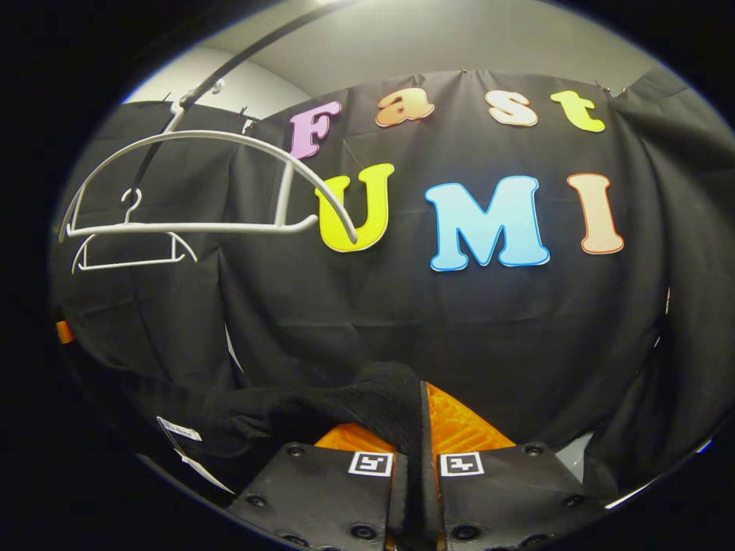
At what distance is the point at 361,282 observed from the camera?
72.6 cm

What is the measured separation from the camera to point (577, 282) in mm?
493

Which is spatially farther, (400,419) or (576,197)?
(576,197)

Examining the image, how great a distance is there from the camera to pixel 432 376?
641 millimetres

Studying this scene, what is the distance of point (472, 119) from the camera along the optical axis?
60.7 centimetres

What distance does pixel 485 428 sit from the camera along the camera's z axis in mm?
73

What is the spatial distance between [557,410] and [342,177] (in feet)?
3.931

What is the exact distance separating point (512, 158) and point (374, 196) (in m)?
0.454

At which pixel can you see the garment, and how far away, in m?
(351, 405), 0.101 m

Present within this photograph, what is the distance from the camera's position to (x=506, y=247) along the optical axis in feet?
1.896

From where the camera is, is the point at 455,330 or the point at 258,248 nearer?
the point at 455,330

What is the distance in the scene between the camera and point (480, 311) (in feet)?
1.981

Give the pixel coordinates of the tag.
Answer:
[179,430]

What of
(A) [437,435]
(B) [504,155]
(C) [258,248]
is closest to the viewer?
(A) [437,435]

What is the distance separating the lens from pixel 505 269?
0.579 m

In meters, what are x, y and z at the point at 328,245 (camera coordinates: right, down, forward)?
(-0.129, -0.109, 0.780)

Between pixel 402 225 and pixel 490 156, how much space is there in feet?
1.208

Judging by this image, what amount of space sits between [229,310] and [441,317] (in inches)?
32.12

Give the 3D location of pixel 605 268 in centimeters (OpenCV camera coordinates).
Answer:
(66.2, -2.8, 45.0)
